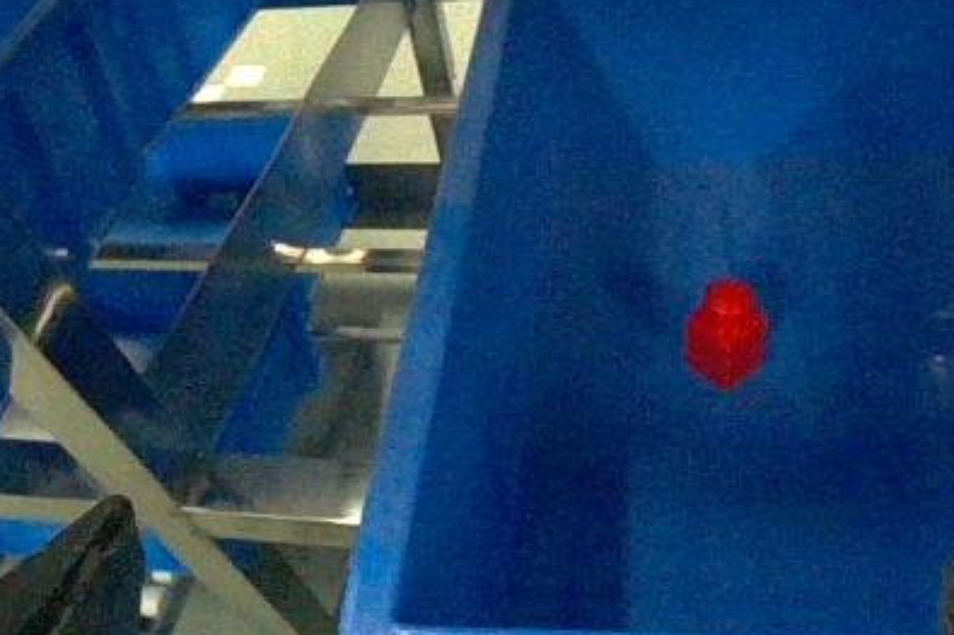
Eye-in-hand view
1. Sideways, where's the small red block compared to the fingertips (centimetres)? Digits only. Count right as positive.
12.9
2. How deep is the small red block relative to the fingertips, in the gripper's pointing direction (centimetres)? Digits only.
36.6
